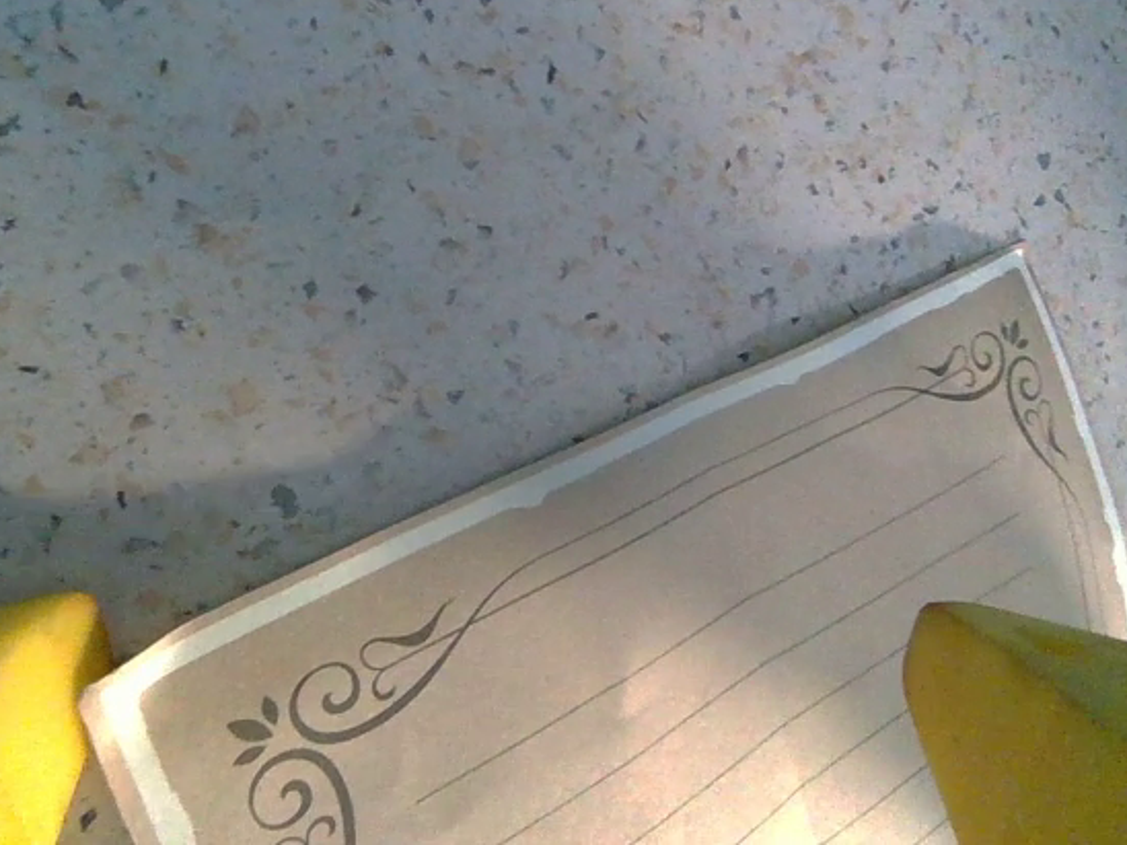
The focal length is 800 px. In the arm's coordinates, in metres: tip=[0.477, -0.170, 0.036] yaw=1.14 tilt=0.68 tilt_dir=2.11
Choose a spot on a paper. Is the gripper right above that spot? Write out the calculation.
Paper: pixel (640, 640)
Spot straight below the gripper: (437, 602)
Error right in the image ≈ 0.035 m
Error up in the image ≈ -0.009 m
Image right, in the arm's axes = (cos(yaw), sin(yaw)) = (cos(1.14), sin(1.14)) = (0.418, 0.909)
Image up, in the arm's axes = (-sin(yaw), cos(yaw)) = (-0.909, 0.418)
Move = error right × image right + error up × image up = 0.035 × (0.418, 0.909) + (-0.009) × (-0.909, 0.418) = (0.023, 0.028) m
New position = tip + move = (0.477, -0.170) + (0.023, 0.028) = (0.500, -0.142) m
Distance to move = √(0.023² + 0.028²) = 0.036 m
Lined up (within 0.02 m)? 0.036 ≥ 0.02, so no
